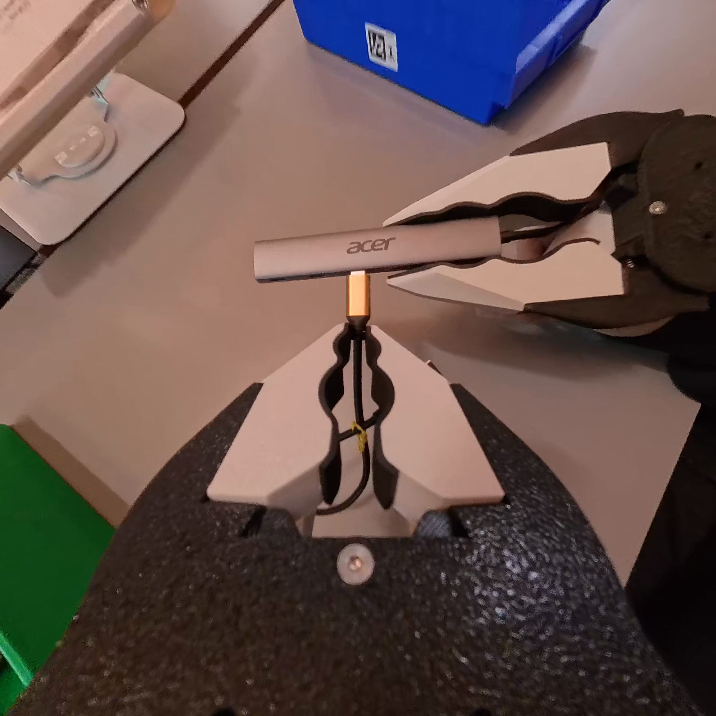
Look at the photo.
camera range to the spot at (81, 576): 184 millimeters
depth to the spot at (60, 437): 266 millimeters
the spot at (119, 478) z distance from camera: 249 millimeters
